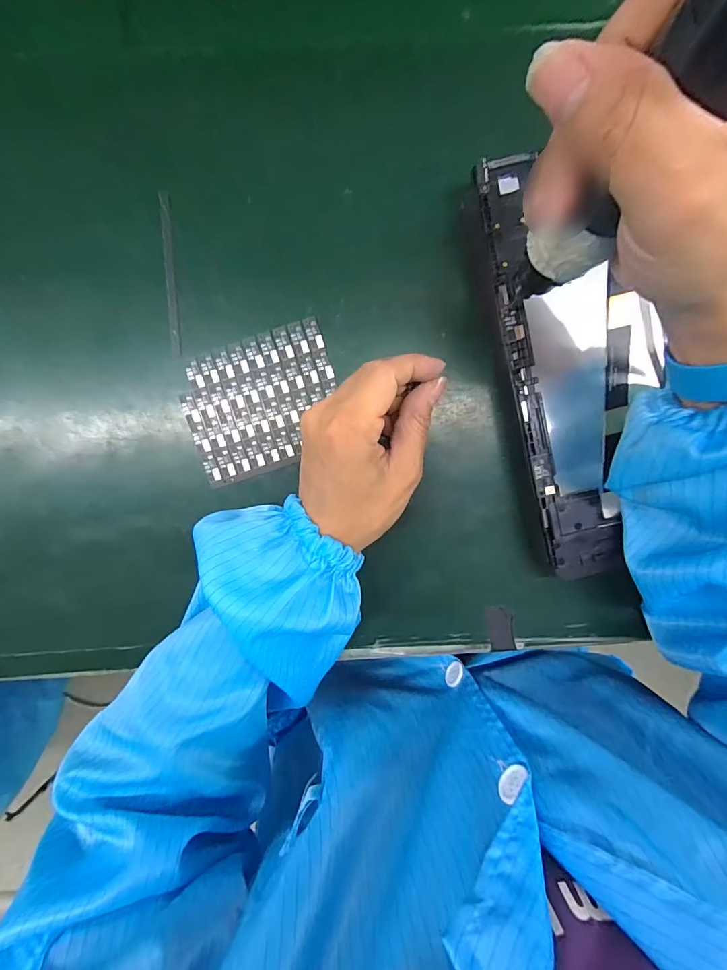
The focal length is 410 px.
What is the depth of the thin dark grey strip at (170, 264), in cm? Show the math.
Edges: (163, 190), (177, 357)
Real size: about 10.6 cm
Apparent size = sqrt((177 - 163)^2 + (357 - 190)^2) = 168 px
Depth = focal length * real size / apparent size = 410 * 10.6 / 168 = 25.9 cm
